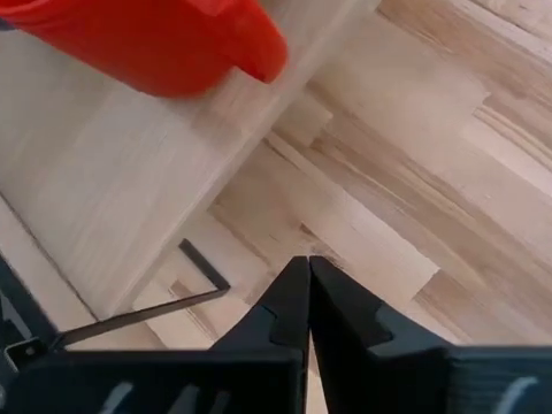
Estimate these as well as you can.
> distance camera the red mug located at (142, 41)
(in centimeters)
13.0
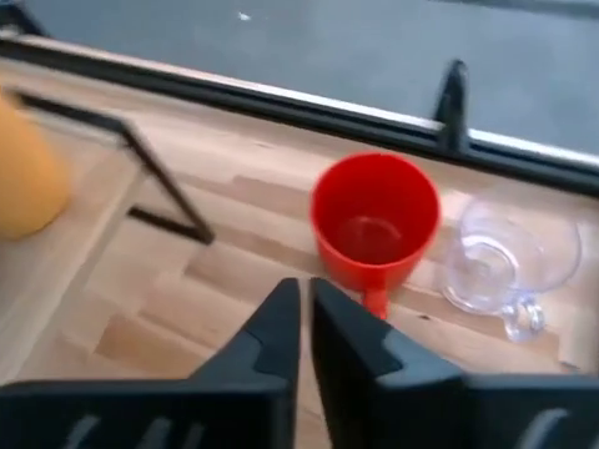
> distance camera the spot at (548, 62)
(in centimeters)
152.0
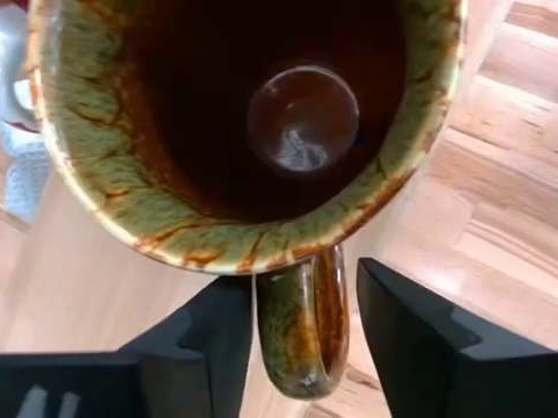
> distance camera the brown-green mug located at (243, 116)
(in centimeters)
14.2
